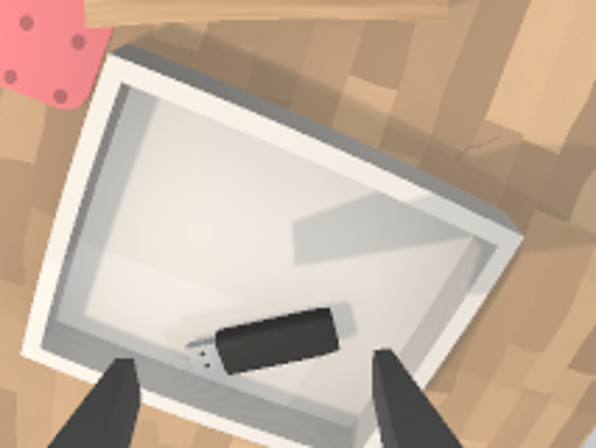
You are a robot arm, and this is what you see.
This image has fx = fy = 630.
> Between point column 183, row 40 and the plug at column 267, row 343, which is further from where the shot was taken? Answer in JSON.
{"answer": "plug at column 267, row 343"}
> Between point column 379, row 79 and point column 74, row 331, which is further from where the shot was taken? Answer in JSON.
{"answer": "point column 74, row 331"}
> For the log: distance between the plug at column 267, row 343 and the tray at column 253, row 253? [millimeters] Answer in JSON.
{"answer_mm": 32}
> What's the z-distance of the tray at column 253, row 253 from the camera? [millimeters] Answer in JSON.
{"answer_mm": 213}
